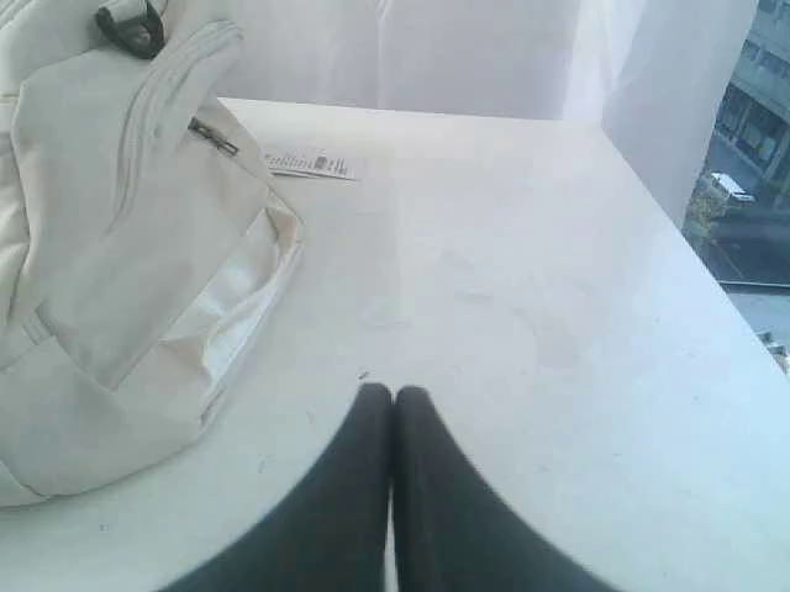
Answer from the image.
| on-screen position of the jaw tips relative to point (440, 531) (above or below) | above |
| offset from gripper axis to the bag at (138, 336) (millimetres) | 130 to the left, then 71 down |
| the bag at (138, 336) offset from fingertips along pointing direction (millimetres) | 186 |
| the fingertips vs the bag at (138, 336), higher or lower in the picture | lower |
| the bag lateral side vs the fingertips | left |
